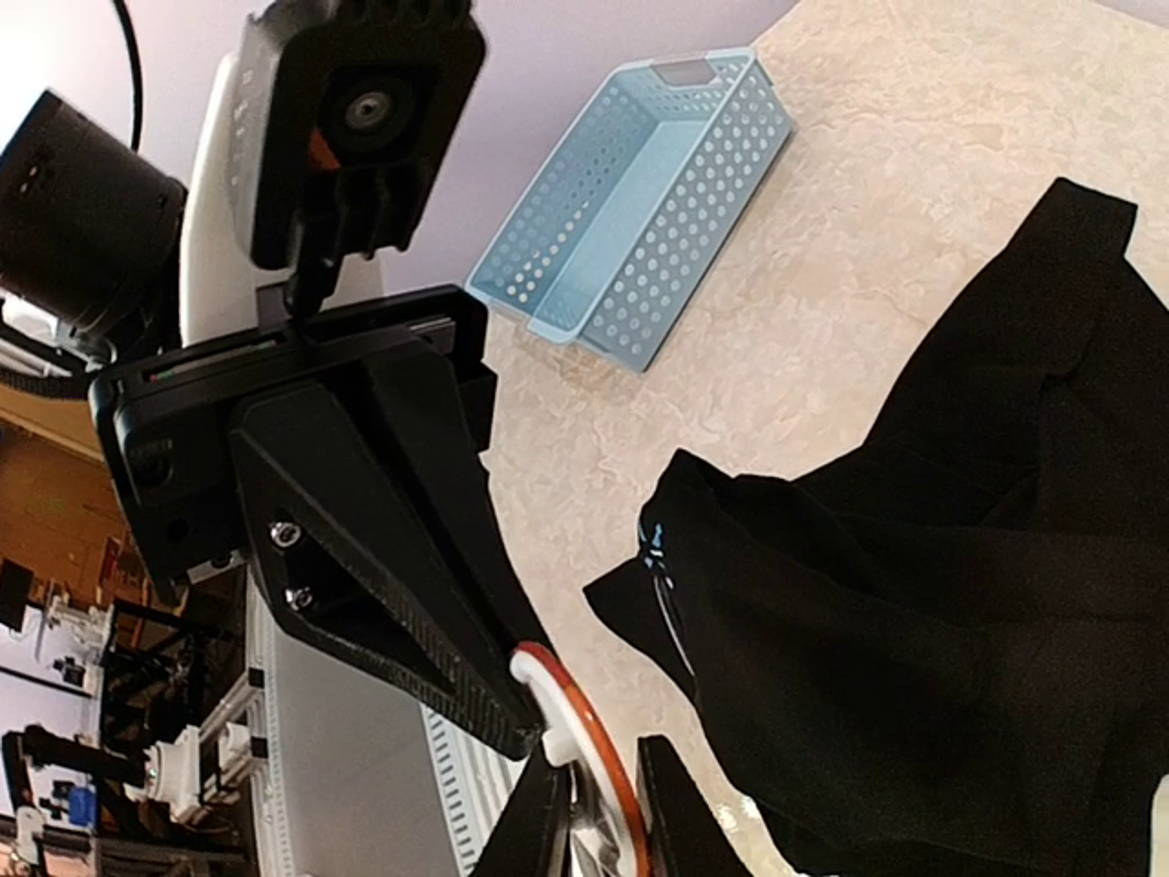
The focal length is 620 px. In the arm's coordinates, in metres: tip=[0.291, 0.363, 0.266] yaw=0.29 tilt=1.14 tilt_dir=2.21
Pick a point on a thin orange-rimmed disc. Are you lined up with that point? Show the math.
Thin orange-rimmed disc: pixel (550, 662)
Where the gripper would land, going straight down: (833, 762)
Offset right in the image: about 0.001 m
Offset up in the image: about 0.015 m
Image right, in the arm's axes = (cos(yaw), sin(yaw)) = (cos(0.29), sin(0.29)) = (0.958, 0.286)
Image up, in the arm's axes = (-sin(yaw), cos(yaw)) = (-0.286, 0.958)
Move = offset right * image right + offset up * image up = 0.001 * (0.958, 0.286) + 0.015 * (-0.286, 0.958) = (-0.003, 0.015) m
Target = tip + move = (0.291, 0.363) + (-0.003, 0.015) = (0.288, 0.378) m
Distance to move = sqrt((-0.003)^2 + 0.015^2) = 0.015 m
Lined up (within 0.02 m)? 0.015 < 0.02, so yes
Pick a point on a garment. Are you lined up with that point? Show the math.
Garment: pixel (910, 634)
Where the gripper would land, going straight down: (833, 762)
Offset right in the image: about 0.035 m
Offset up in the image: about 0.039 m
Image right, in the arm's axes = (cos(yaw), sin(yaw)) = (cos(0.29), sin(0.29)) = (0.958, 0.286)
Image up, in the arm's axes = (-sin(yaw), cos(yaw)) = (-0.286, 0.958)
Move = offset right * image right + offset up * image up = 0.035 * (0.958, 0.286) + 0.039 * (-0.286, 0.958) = (0.022, 0.047) m
Target = tip + move = (0.291, 0.363) + (0.022, 0.047) = (0.313, 0.410) m
Distance to move = sqrt(0.022^2 + 0.047^2) = 0.052 m
Lined up (within 0.02 m)? 0.052 >= 0.02, so no
